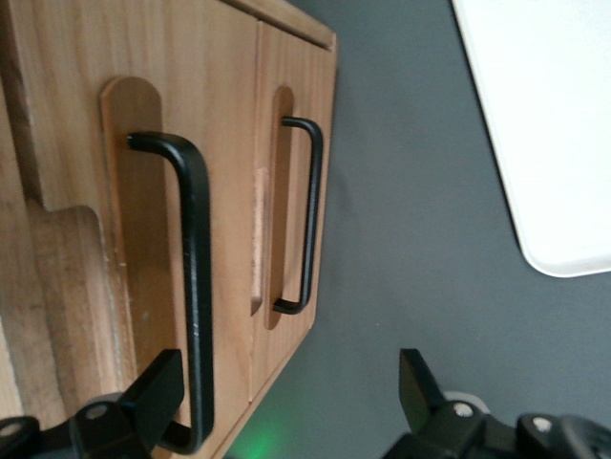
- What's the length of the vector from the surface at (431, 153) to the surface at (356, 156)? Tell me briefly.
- 7.9 cm
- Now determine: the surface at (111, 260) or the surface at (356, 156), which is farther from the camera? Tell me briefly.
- Looks like the surface at (356, 156).
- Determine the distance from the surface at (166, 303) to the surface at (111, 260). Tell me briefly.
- Around 4.3 cm, point to point.
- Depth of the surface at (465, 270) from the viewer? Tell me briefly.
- Close to 39.8 cm.
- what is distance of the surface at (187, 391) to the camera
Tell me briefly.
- 19.5 cm, roughly.
